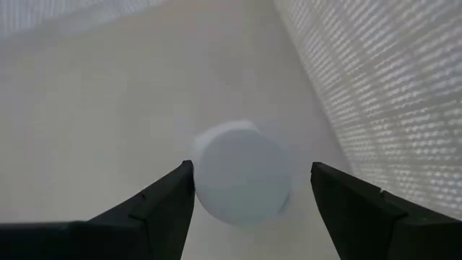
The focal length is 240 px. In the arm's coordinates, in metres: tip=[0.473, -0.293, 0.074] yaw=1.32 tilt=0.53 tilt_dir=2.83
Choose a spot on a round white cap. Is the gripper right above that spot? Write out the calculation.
Round white cap: at (242, 183)
Where the gripper would land: (258, 171)
Error right in the image ≈ -0.008 m
Error up in the image ≈ -0.005 m
Image right, in the arm's axes = (cos(yaw), sin(yaw)) = (cos(1.32), sin(1.32)) = (0.248, 0.969)
Image up, in the arm's axes = (-sin(yaw), cos(yaw)) = (-0.969, 0.248)
Move = error right × image right + error up × image up = -0.008 × (0.248, 0.969) + (-0.005) × (-0.969, 0.248) = (0.003, -0.009) m
Goal = tip + move = (0.473, -0.293) + (0.003, -0.009) = (0.476, -0.302) m
Length of the move = √(0.003² + (-0.009)²) = 0.009 m
Lined up (within 0.02 m)? 0.009 < 0.02, so yes
